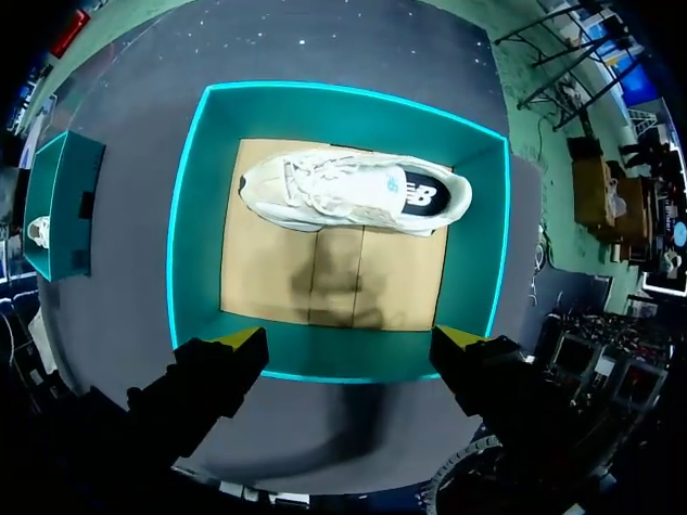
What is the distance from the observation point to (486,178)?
25.2 cm

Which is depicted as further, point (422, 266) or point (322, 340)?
point (422, 266)

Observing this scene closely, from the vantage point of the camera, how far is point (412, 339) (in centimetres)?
32.6

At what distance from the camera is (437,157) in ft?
1.020

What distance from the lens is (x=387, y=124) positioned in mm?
240

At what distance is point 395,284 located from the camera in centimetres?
35.1

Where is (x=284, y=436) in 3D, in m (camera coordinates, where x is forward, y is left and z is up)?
(0.366, 0.125, -0.380)

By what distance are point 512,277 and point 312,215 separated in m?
0.425

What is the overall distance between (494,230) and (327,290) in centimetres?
24.6

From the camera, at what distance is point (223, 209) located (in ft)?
0.975

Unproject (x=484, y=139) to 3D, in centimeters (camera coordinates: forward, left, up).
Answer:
(22.0, -17.6, 14.6)

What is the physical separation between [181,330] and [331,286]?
0.217 m

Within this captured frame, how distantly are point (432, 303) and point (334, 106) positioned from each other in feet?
1.071

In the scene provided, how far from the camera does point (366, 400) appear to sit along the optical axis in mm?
375

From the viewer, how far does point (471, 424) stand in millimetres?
428

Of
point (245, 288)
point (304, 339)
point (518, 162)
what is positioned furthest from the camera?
point (518, 162)

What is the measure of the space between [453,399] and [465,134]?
1.696 feet

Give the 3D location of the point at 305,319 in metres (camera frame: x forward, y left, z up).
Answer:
(0.340, 0.058, -0.094)

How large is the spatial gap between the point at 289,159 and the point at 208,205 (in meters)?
0.119

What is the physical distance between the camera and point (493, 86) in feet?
3.628

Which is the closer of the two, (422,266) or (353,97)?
(353,97)

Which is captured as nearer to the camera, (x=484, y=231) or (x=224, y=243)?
(x=484, y=231)

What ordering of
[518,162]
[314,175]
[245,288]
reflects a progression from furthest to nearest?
[518,162] → [245,288] → [314,175]
